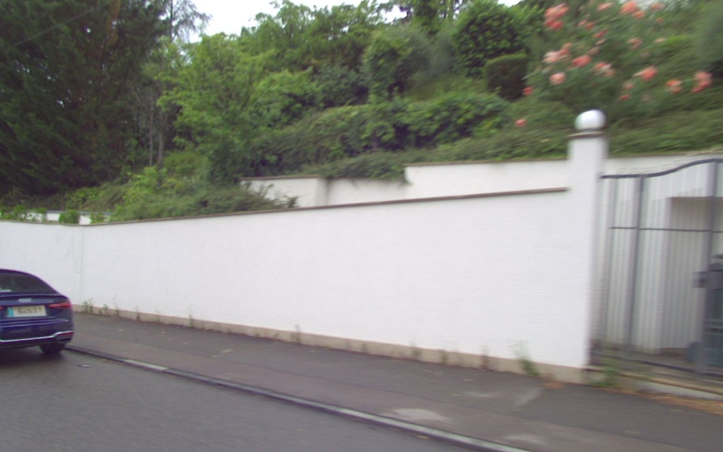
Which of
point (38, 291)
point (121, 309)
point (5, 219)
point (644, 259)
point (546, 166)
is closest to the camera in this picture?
point (644, 259)

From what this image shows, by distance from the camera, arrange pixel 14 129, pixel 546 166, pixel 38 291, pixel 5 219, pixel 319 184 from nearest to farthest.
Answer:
pixel 38 291 < pixel 546 166 < pixel 319 184 < pixel 5 219 < pixel 14 129

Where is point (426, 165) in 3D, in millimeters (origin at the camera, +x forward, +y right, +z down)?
(9730, 1137, -1052)

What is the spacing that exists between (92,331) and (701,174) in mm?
10360

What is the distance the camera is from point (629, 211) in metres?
7.89

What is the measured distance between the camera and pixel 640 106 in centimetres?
877

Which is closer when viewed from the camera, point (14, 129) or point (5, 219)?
point (5, 219)

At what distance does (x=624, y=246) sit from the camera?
7908 mm

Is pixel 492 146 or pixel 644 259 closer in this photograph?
pixel 644 259

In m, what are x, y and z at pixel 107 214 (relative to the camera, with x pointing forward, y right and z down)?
(14.21, -7.05, -0.31)

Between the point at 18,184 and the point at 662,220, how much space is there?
70.6 feet

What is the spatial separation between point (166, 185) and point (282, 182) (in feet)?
13.8

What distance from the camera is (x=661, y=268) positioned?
7.60 m

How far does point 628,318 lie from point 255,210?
6.21m

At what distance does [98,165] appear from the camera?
1824cm

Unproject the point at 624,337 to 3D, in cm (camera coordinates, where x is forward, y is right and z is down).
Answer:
(780, 364, 153)

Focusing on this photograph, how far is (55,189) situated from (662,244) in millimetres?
18929

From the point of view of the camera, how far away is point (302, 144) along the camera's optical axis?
12257 mm

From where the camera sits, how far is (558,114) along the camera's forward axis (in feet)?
30.5

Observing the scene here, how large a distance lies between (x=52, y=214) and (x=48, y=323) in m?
10.7

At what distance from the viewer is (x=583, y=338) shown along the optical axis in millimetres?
6475

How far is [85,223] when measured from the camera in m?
15.1

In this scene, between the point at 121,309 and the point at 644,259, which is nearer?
the point at 644,259
